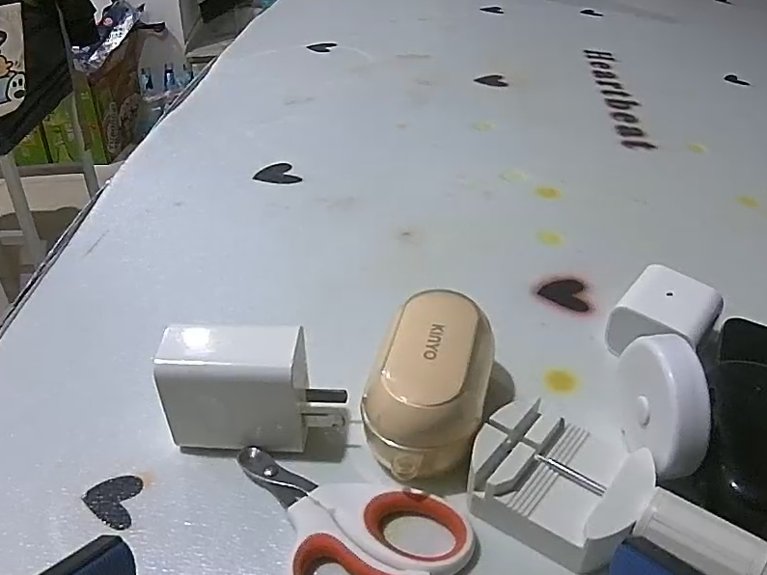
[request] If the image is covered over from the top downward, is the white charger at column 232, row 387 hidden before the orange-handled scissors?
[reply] yes
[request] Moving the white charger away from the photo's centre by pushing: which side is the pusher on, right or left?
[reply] right
